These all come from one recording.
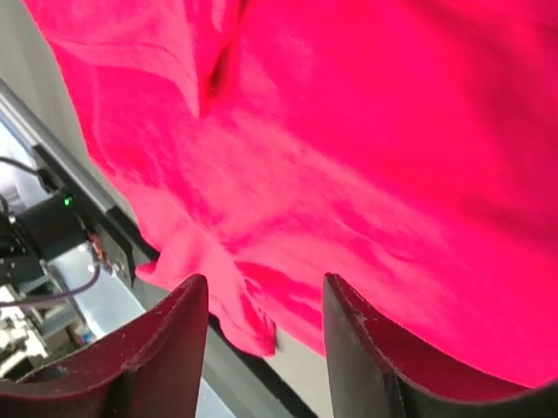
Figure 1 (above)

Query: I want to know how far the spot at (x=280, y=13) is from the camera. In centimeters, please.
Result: about 17.0 cm
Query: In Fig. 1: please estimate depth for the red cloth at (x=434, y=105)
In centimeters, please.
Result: about 14.3 cm
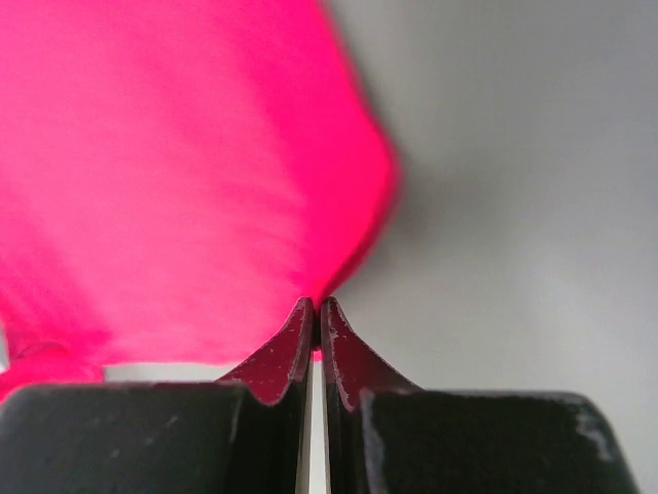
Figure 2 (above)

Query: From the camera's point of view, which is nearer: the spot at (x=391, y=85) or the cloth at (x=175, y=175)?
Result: the spot at (x=391, y=85)
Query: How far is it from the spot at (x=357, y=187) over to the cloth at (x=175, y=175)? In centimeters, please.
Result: about 10.4 cm
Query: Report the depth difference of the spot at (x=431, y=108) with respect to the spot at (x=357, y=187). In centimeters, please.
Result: about -2.3 cm
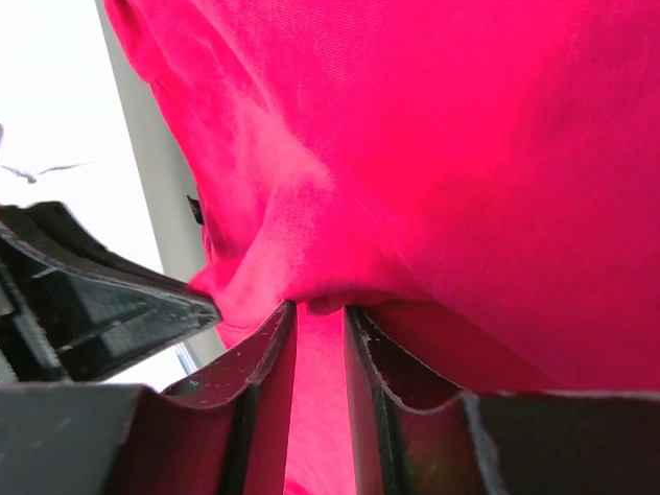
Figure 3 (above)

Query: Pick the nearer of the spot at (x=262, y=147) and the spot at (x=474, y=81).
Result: the spot at (x=474, y=81)
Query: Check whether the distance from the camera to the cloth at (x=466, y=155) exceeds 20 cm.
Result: no
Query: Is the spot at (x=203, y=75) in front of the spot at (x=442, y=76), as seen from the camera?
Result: no
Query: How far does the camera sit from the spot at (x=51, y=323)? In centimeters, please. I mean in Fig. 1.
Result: about 335.0 cm
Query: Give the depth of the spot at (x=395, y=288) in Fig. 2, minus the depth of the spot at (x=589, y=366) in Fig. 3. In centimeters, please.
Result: 9.9 cm
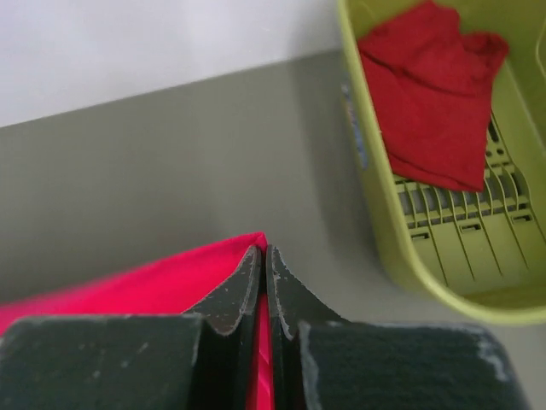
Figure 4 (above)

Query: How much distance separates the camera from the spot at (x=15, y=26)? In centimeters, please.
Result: about 36.6 cm
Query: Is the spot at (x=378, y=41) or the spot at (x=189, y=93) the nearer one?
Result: the spot at (x=378, y=41)
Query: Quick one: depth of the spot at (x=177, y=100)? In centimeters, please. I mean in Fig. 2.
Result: about 18.6 cm
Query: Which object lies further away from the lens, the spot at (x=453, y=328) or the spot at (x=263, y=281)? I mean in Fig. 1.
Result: the spot at (x=263, y=281)
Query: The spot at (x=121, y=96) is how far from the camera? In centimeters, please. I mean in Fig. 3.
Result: about 42.5 cm
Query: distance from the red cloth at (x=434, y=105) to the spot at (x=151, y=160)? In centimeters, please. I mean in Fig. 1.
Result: about 21.9 cm
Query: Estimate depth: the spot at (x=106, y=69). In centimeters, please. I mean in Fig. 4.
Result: about 45.0 cm
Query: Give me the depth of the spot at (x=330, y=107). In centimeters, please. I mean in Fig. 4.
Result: about 47.5 cm
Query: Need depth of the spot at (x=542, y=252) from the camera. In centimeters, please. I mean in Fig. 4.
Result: about 39.6 cm
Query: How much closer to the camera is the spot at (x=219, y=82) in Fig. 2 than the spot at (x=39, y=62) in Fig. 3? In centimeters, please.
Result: 27.6 cm
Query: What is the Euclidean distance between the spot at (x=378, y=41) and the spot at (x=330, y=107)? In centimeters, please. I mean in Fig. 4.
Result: about 10.2 cm
